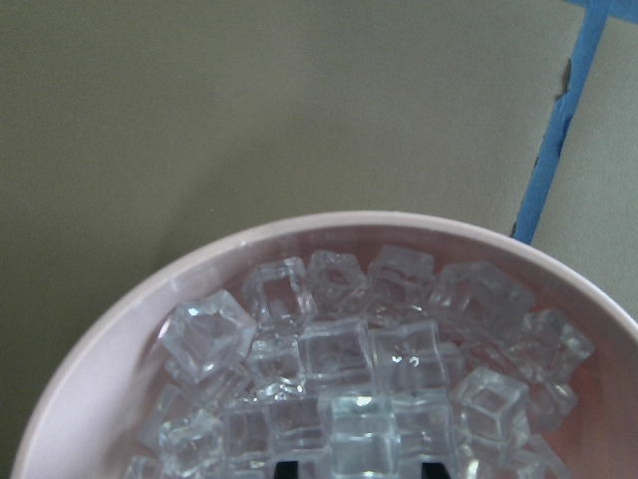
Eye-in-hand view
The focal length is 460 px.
Query: Which is the far one, pixel (2,32) or pixel (134,356)? Answer in a sentence.
Result: Pixel (2,32) lies farther out.
Query: how far away is pixel (134,356) from pixel (2,32)
Roughly is fine. Answer in a sentence.
Result: That's roughly 6 inches.
Query: From pixel (172,220), how far is pixel (52,402)? Roughly is fine. Answer in a sentence.
Result: It comes to 4 inches.
Query: Using depth, how far is pixel (5,438) from pixel (408,139)? Roughly is fine. Tell me briefly.
Result: approx 10 inches
